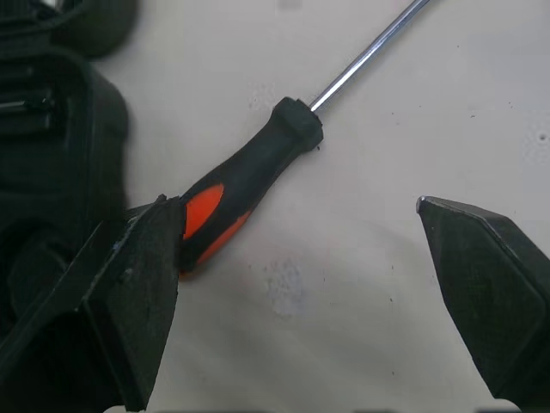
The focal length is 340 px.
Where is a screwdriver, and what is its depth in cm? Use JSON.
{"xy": [220, 202], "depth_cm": 12.3}
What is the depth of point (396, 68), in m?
0.139
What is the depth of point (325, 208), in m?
0.137
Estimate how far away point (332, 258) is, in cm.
13.3
